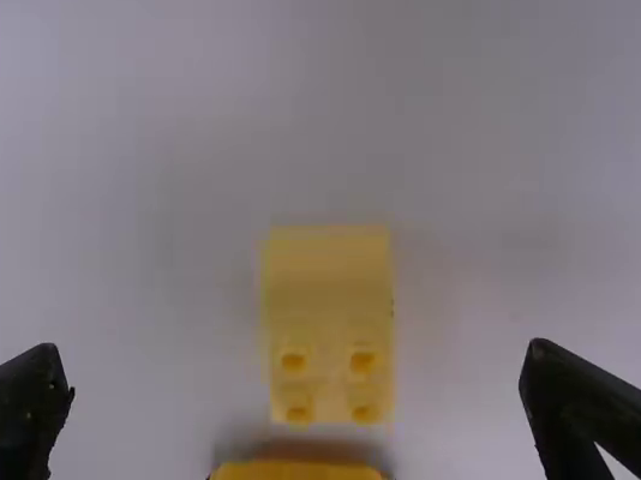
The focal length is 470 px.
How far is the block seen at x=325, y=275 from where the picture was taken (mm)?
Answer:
112 mm
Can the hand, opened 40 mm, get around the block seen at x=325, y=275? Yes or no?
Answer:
yes
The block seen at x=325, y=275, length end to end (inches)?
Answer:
1.9 in
